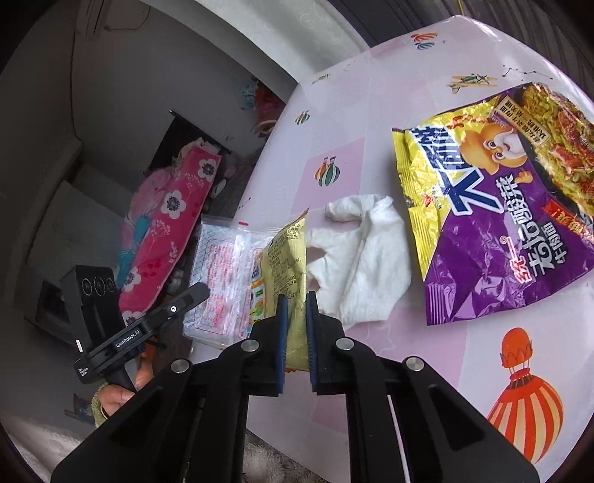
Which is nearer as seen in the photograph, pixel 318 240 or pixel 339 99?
pixel 318 240

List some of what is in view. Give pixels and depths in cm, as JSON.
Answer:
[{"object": "pink floral quilt", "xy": [167, 219], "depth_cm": 175.0}, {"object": "yellow snack wrapper", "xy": [287, 260], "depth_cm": 14.1}, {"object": "crumpled white tissue", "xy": [367, 260], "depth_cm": 17.0}, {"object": "patterned tablecloth", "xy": [427, 350], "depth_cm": 11.0}]

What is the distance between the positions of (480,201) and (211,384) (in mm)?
172

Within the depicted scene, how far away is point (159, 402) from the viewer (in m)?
0.052

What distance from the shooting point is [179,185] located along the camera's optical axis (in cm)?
186.0

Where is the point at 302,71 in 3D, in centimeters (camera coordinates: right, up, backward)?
(2.4, 62.6, -65.1)

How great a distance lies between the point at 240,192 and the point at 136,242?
1.083 m

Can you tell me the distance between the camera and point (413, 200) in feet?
0.455

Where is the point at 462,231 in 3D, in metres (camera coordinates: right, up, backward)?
(0.103, 0.008, -0.113)

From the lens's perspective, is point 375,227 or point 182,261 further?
point 182,261

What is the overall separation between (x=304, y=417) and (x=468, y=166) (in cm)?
22.4

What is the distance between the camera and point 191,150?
198.5 centimetres

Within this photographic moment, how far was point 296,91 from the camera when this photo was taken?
1.836 ft

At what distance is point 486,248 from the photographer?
3.91 inches

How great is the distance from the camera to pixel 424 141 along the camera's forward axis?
147 millimetres

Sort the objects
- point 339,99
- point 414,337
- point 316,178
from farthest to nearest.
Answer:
point 339,99 > point 316,178 > point 414,337

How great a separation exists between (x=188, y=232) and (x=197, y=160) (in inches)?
28.58

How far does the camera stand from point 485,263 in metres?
0.097
